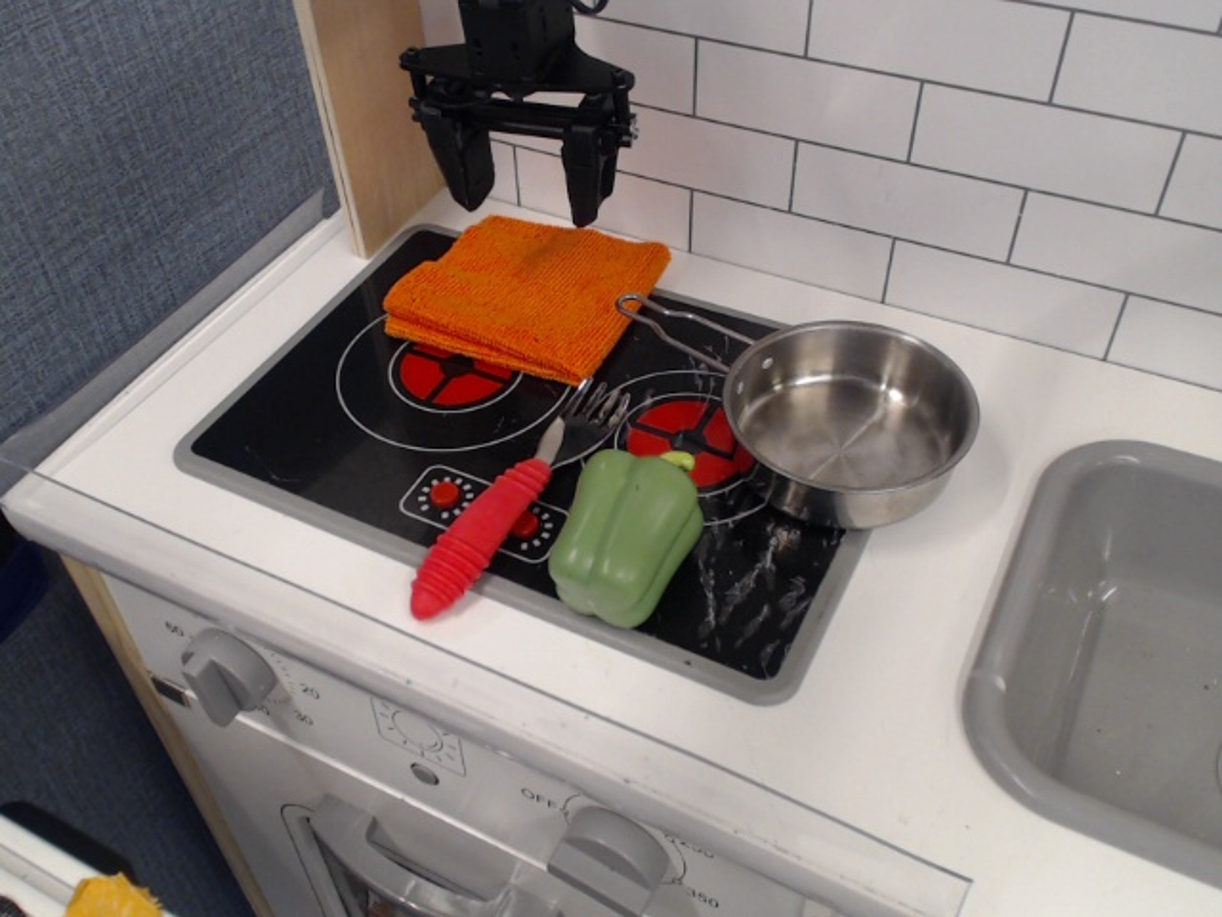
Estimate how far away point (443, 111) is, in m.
0.495
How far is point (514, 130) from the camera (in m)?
0.497
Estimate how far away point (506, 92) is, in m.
0.473
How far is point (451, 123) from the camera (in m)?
0.496
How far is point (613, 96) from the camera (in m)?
0.468
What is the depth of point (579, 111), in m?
0.477
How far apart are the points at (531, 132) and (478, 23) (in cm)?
5.3
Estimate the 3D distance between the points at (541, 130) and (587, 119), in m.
0.026
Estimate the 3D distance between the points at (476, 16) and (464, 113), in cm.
5.3
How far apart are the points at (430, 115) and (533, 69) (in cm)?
5.5
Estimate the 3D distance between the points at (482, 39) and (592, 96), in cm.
5.0
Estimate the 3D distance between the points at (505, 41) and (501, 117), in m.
0.041
